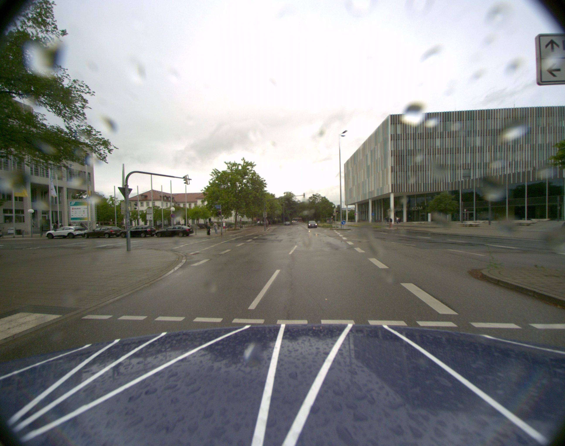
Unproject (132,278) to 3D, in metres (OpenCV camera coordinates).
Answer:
(-4.83, 1.71, 6.34)

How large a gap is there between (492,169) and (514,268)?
64.8m

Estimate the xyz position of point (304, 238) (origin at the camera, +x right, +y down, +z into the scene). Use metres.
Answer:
(1.87, 1.18, 17.48)

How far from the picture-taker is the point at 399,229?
29289mm

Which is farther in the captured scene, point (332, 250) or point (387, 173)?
point (387, 173)

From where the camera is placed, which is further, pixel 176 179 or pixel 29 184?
pixel 29 184

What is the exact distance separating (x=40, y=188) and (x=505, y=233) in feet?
236

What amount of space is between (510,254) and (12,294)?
1647 centimetres

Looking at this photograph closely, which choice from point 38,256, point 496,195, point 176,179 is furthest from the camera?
point 496,195

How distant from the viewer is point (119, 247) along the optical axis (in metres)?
15.8

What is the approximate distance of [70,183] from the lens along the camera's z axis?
40.0 meters

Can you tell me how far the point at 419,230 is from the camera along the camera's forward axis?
25801 mm

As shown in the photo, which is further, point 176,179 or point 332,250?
point 176,179

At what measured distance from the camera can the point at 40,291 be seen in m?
5.11

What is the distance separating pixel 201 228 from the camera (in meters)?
47.5

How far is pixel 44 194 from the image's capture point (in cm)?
4483

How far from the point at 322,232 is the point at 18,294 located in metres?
22.2

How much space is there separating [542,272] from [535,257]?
3010 millimetres

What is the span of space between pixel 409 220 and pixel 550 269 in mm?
62149

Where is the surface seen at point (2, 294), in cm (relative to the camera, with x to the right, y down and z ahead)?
(-697, 173, 492)

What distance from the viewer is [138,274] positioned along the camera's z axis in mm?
7039

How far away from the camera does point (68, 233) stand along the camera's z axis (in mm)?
25457

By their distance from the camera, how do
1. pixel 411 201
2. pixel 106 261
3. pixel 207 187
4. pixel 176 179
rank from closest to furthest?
1. pixel 106 261
2. pixel 176 179
3. pixel 207 187
4. pixel 411 201
